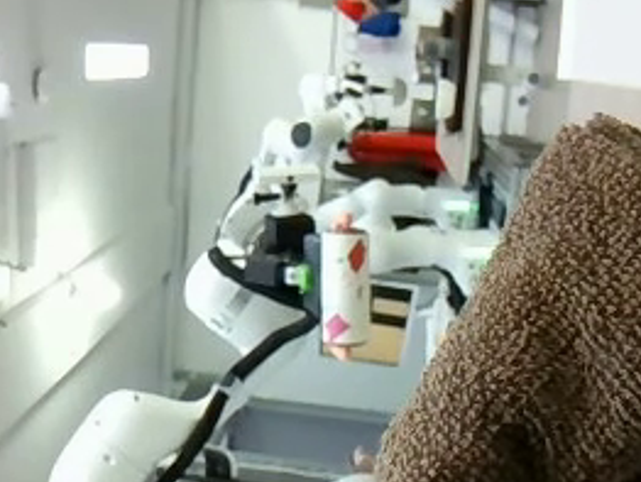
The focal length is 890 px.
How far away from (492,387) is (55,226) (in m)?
4.136

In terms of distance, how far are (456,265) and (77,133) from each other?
243.7cm

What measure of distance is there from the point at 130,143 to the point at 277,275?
13.909 ft

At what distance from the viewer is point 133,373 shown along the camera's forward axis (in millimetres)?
5414

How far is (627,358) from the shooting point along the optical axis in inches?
4.20

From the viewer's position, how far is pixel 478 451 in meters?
0.109

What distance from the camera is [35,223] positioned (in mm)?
3777

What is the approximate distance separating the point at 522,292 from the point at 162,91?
569.0 cm

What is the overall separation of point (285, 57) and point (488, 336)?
20.558ft

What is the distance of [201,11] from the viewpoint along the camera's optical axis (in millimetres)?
6227

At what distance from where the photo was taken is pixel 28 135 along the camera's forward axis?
11.969 ft

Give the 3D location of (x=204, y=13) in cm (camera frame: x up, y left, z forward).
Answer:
(163.8, 80.9, 622.8)

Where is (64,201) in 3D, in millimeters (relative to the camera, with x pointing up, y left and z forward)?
(195, 1209, 4122)

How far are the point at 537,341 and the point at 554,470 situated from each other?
0.66 inches

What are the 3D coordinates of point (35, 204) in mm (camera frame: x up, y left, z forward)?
(170, 1241, 3767)

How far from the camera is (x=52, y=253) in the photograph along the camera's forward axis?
402.1 cm

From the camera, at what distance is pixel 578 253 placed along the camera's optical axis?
11.3 cm

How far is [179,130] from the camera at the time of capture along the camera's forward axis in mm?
5922
